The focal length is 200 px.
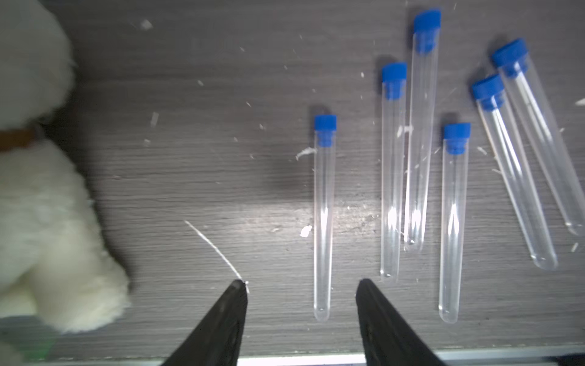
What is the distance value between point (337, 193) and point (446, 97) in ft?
0.335

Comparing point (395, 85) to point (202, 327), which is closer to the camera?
point (202, 327)

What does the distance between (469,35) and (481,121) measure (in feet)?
0.186

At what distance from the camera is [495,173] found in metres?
0.160

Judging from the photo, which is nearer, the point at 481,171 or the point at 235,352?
the point at 235,352

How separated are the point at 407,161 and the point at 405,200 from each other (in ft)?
0.096

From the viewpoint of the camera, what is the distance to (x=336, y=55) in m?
0.141

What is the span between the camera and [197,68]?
141 millimetres

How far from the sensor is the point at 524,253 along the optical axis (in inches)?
6.88

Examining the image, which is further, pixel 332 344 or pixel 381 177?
pixel 332 344

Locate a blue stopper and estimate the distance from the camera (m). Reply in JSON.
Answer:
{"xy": [325, 123], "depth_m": 0.148}

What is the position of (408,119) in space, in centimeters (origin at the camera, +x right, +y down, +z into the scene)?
(8.3, -4.0, 15.1)

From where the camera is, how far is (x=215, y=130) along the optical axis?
0.490 ft

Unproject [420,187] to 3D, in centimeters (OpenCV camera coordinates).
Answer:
(9.7, 0.8, 16.0)

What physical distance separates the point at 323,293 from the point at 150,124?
0.186m

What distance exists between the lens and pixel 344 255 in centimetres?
17.1

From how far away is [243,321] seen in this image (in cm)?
9.3

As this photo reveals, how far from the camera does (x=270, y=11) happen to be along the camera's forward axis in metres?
0.135
